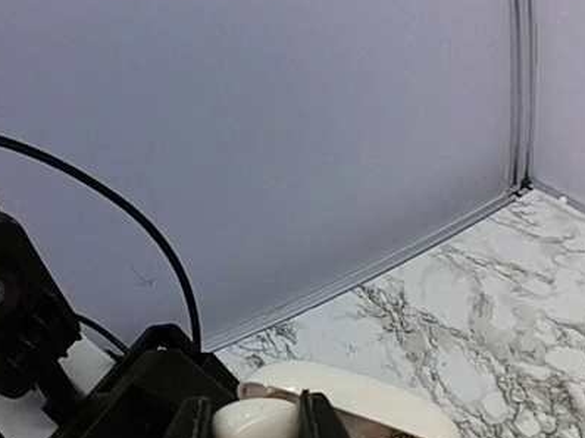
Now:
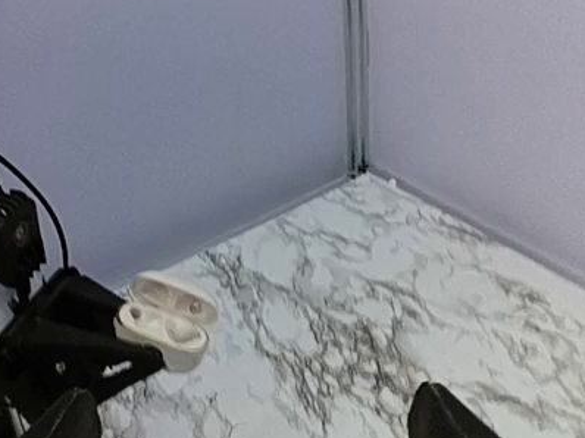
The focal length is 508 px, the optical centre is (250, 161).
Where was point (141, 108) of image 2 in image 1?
[290, 112]
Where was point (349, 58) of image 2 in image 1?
[515, 56]
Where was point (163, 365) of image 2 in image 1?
moved
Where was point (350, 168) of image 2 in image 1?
[511, 184]
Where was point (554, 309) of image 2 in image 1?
out of view
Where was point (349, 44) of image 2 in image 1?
[515, 40]
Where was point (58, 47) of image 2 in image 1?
[187, 35]
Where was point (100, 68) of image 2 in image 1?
[241, 61]
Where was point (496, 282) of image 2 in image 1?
out of view
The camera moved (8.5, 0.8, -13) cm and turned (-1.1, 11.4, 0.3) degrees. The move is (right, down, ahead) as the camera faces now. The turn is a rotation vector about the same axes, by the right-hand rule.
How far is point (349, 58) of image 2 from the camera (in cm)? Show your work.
Match in image 1: (515, 56)
Lens distortion: too large to triangulate
Depth by eye ≈ 90.7 cm
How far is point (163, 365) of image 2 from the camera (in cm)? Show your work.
Match in image 1: it moved, so can't triangulate
Depth by eye ≈ 26.3 cm
